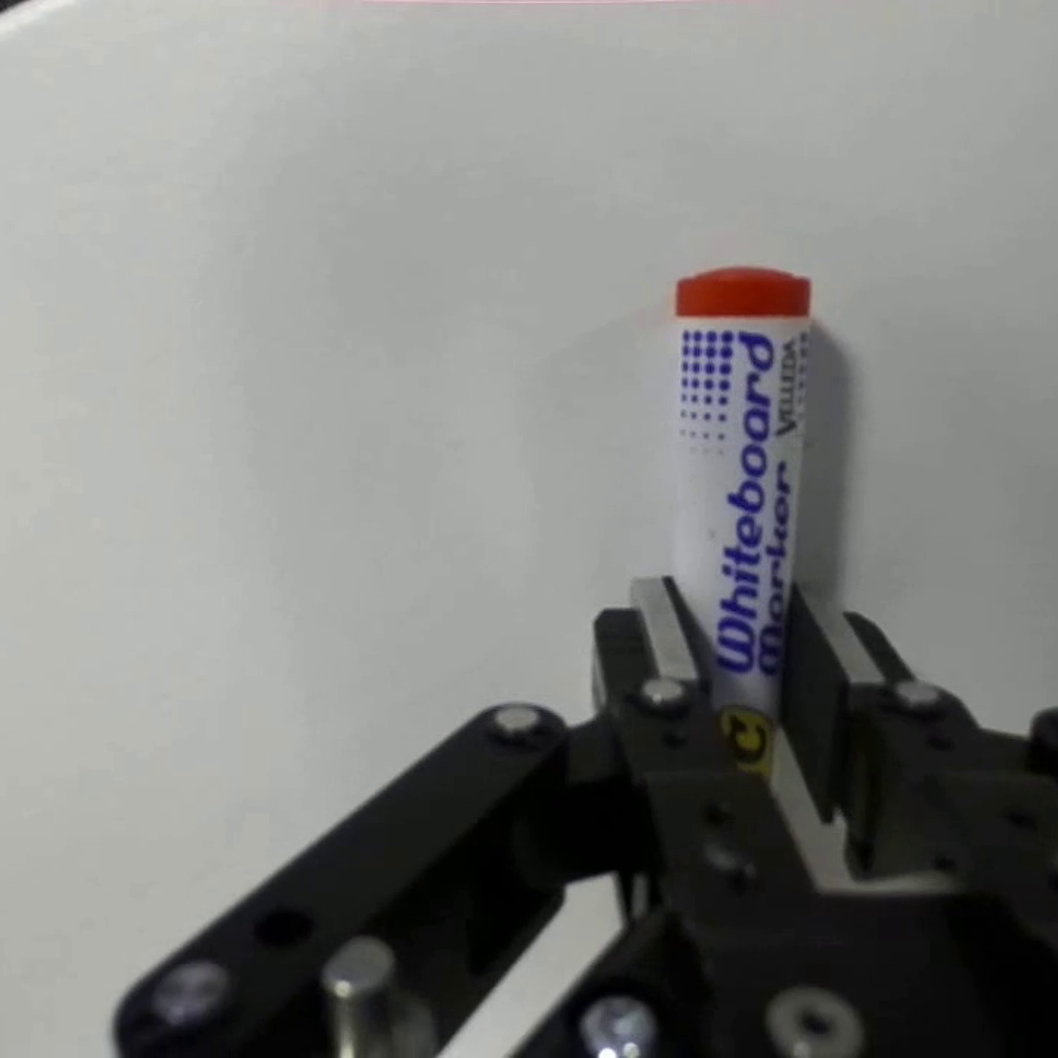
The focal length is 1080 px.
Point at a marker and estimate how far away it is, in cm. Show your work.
Pixel: (739, 456)
Endpoints: (740, 704), (743, 267)
Size in pixels = sqrt((743 - 740)^2 + (704 - 267)^2) = 437 px
True size ≈ 6.5 cm
Distance from the camera = focal length * true size / size in pixels = 1080 * 6.5 / 437 = 16.1 cm
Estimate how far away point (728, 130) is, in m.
0.169
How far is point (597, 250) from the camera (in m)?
0.174
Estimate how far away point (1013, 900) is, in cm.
9.1
